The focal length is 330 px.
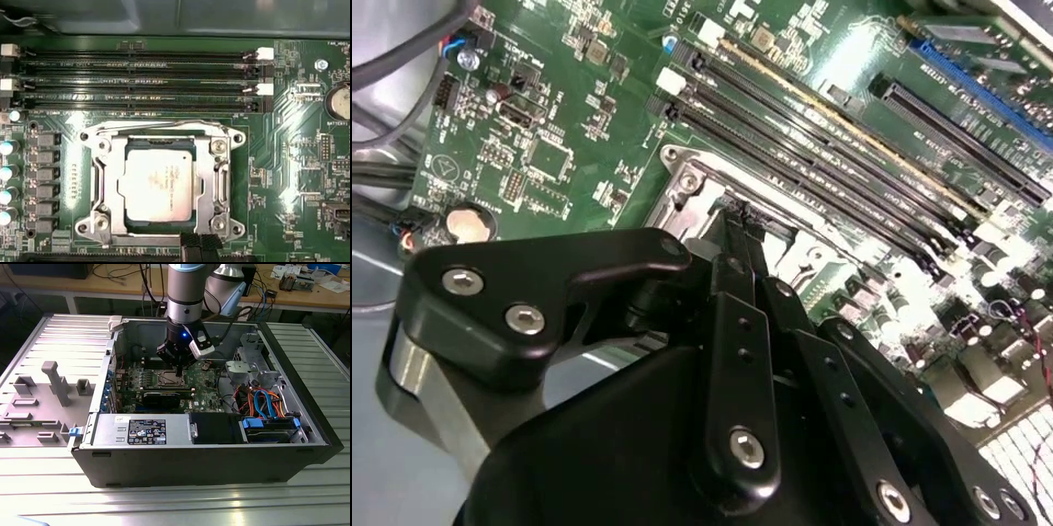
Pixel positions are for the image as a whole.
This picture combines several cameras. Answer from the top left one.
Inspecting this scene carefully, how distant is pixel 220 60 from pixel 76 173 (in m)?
0.112

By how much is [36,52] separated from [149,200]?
0.113 metres

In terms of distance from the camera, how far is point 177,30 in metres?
0.196

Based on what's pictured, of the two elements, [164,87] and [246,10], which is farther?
[164,87]

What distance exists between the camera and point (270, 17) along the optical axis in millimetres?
171

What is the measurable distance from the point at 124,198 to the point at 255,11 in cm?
12.8

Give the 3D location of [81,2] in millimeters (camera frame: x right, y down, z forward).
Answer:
(-47, -65, 161)

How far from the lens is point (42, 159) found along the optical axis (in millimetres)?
198

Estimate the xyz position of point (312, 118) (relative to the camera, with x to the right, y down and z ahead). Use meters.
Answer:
(0.086, -0.008, 0.206)

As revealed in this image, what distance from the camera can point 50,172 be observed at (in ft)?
0.651

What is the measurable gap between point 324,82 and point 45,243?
0.654 ft

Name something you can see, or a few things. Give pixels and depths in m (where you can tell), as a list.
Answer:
- cpu cover [218, 181]: 0.200 m
- thin lever wire [157, 125]

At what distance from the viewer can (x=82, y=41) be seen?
7.95 inches

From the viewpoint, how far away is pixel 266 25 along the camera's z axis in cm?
18.7

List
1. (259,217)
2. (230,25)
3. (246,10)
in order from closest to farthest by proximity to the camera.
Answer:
1. (246,10)
2. (230,25)
3. (259,217)

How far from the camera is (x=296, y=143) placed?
8.14 inches

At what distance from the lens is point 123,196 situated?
19.9 centimetres

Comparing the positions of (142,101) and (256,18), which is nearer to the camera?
(256,18)
